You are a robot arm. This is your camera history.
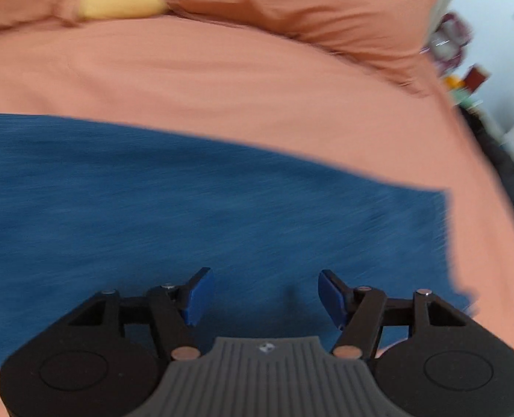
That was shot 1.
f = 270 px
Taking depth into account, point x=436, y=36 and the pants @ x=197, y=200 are 105.2 centimetres apart.
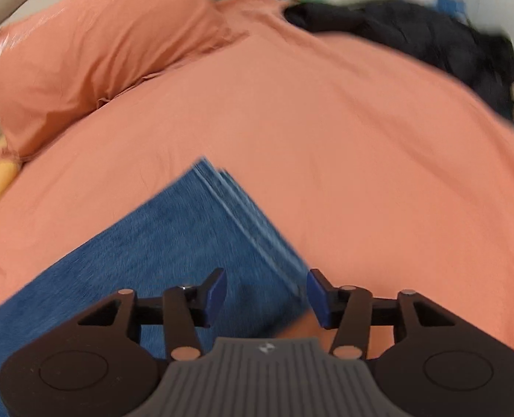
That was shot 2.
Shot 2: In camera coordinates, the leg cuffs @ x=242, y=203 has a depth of 23.7 centimetres.
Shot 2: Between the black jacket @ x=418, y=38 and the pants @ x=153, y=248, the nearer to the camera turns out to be the pants.
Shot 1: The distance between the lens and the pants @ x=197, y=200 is 21.7 centimetres.
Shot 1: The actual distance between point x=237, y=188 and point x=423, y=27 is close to 62.8 centimetres.
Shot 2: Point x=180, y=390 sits 4.4 centimetres from the camera.
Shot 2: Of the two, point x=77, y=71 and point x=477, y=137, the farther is point x=77, y=71.
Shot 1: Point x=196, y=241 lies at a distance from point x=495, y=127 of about 122.6 centimetres.
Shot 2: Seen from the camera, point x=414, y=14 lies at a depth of 50.4 centimetres.
